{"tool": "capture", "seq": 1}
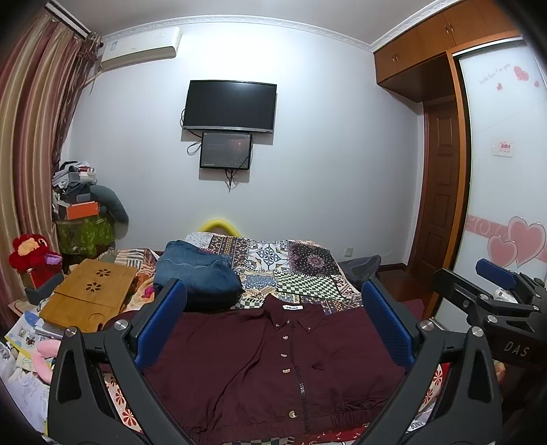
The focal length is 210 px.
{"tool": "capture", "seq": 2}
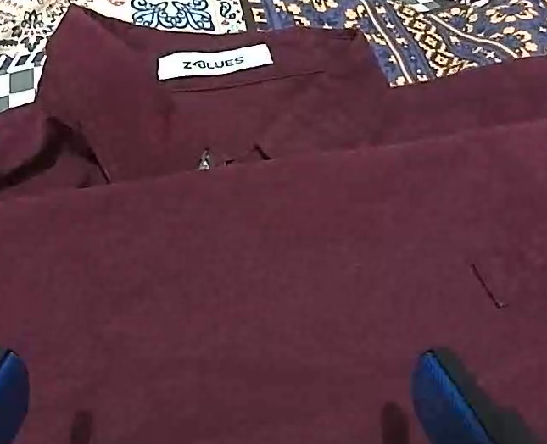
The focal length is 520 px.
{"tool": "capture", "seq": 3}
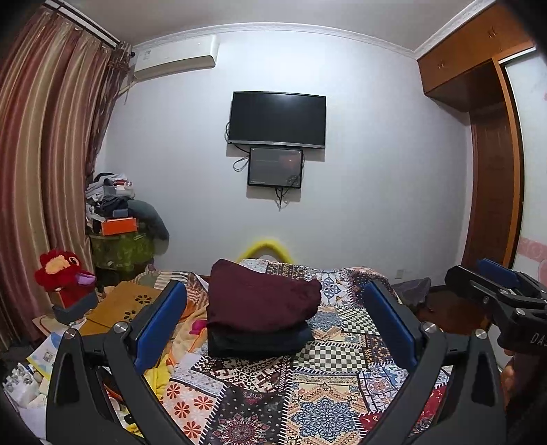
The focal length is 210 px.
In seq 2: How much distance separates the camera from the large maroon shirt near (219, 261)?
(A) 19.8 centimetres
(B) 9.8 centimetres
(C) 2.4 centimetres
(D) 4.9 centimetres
A
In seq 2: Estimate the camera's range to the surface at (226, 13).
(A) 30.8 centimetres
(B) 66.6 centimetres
A
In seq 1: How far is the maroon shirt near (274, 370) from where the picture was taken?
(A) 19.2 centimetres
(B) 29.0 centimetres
B
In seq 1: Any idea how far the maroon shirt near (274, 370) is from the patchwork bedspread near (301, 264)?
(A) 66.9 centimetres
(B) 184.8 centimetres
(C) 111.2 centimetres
A
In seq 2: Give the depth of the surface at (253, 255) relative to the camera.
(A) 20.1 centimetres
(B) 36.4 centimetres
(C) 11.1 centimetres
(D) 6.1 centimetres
A
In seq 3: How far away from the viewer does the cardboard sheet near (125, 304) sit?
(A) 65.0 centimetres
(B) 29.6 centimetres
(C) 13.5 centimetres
A
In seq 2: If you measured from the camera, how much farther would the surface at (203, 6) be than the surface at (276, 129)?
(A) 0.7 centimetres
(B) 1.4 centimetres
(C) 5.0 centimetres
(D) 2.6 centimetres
C
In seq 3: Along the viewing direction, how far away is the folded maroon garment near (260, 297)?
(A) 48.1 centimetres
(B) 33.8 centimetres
A
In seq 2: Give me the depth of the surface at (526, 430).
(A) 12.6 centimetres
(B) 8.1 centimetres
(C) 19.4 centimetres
B
